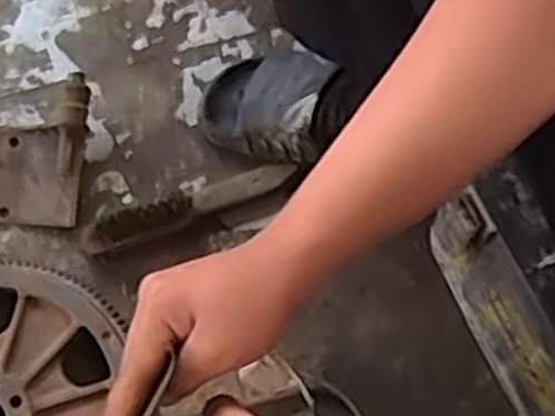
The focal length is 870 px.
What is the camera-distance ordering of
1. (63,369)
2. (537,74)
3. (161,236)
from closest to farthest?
(537,74), (63,369), (161,236)

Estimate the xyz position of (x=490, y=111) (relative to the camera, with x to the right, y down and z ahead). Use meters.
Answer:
(0.117, -0.053, 0.487)

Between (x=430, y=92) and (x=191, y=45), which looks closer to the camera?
(x=430, y=92)

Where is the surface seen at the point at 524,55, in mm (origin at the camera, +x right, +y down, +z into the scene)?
(131, -82, 474)

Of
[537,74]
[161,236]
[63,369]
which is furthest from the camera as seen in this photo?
[161,236]

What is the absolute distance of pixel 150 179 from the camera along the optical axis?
91.5cm

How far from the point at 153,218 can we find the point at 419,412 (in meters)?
0.321

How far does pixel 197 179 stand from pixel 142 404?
1.452 ft

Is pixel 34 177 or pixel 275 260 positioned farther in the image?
pixel 34 177

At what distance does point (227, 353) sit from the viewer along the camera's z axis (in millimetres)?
487

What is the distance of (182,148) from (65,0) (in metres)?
0.242

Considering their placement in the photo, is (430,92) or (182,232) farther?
(182,232)

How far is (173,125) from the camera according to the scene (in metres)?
0.928

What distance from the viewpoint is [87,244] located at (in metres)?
0.877

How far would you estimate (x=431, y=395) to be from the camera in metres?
0.825

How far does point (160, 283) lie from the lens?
0.502 m

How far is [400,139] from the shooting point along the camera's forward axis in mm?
494

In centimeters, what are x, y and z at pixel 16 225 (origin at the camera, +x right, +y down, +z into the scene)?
(-27.5, 1.8, 90.1)

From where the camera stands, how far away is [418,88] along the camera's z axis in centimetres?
49.4

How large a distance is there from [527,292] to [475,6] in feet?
0.847

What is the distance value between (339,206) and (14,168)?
1.702 ft

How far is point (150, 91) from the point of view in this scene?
0.939 metres

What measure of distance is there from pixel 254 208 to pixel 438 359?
0.234m
